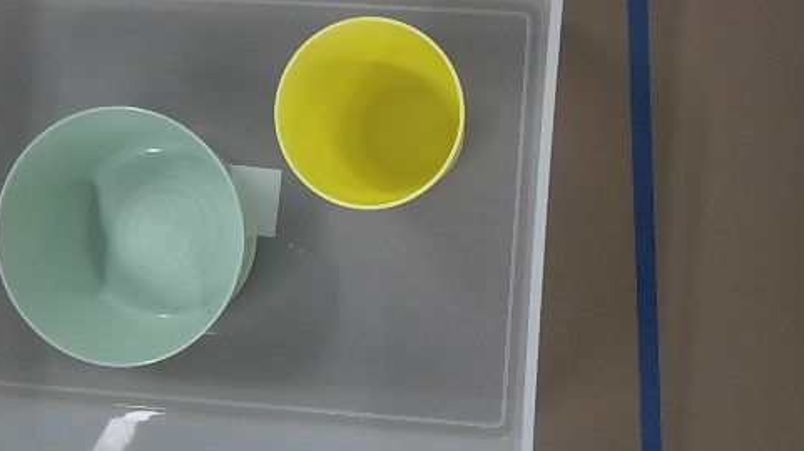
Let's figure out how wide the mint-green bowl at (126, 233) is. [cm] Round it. Just about 12 cm.
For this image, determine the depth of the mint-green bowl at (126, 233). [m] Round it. That's 0.40 m.
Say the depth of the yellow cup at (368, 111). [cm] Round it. Depth: 38 cm.
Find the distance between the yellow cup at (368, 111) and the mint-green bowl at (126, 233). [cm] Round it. Around 14 cm, point to point.
